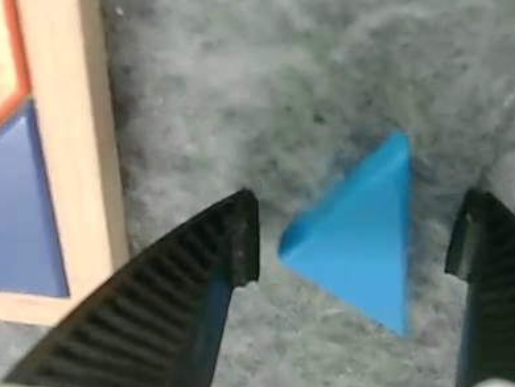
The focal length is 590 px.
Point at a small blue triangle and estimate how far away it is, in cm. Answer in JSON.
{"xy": [361, 227], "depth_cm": 11.5}
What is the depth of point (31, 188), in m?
0.11
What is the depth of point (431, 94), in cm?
10.6
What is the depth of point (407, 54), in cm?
10.2
